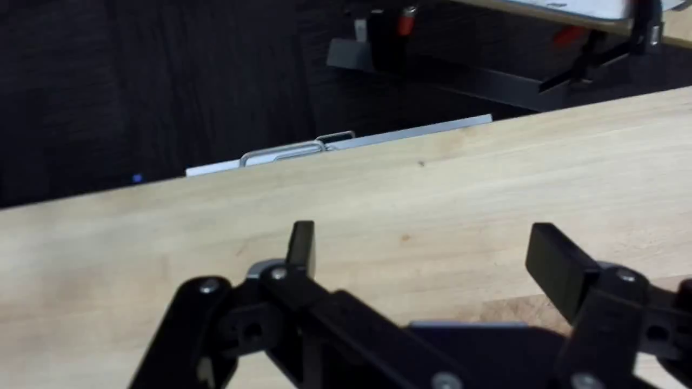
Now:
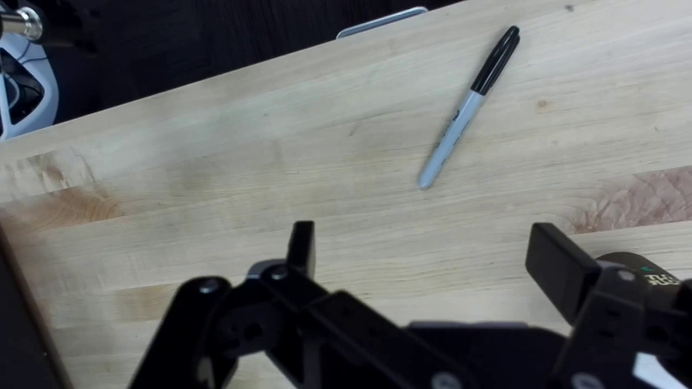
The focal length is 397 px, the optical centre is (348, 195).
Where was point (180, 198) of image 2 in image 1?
[53, 310]
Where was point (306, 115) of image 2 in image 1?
[196, 233]
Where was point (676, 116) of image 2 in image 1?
[509, 255]
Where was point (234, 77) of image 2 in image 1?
[128, 192]
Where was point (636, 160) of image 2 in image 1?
[482, 290]
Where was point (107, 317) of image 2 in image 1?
out of view
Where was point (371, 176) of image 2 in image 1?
hidden
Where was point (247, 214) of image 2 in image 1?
[126, 329]
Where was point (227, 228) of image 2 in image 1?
[102, 344]
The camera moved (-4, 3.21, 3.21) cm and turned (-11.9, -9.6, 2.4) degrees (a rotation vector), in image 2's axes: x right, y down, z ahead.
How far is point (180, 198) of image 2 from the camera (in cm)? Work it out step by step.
Match in image 1: (53, 310)
Lens distortion: small
Without the rotation = (53, 310) rotated by (11.9, 9.6, -2.4) degrees = (157, 227)
Parallax in y = 227 - 198 = 29 px
Pixels from centre = 227 - 195 = 32 px
Depth = (focal length * move down - pixels from centre * move ahead) / parallax = (397 * 3.21 - 32 * 3.21) / 29 = (1274.37 - 102.72) / 29 = 1171.65 / 29 = 40.4 cm
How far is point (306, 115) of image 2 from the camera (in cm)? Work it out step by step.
Match in image 1: (196, 233)
Lens distortion: small
Without the rotation = (196, 233) rotated by (11.9, 9.6, -2.4) degrees = (268, 155)
Parallax in y = 155 - 115 = 40 px
Pixels from centre = 155 - 195 = -40 px
Depth = (focal length * move down - pixels from centre * move ahead) / parallax = (397 * 3.21 - (-40) * 3.21) / 40 = (1274.37 - (-128.4)) / 40 = 1402.77 / 40 = 35.1 cm
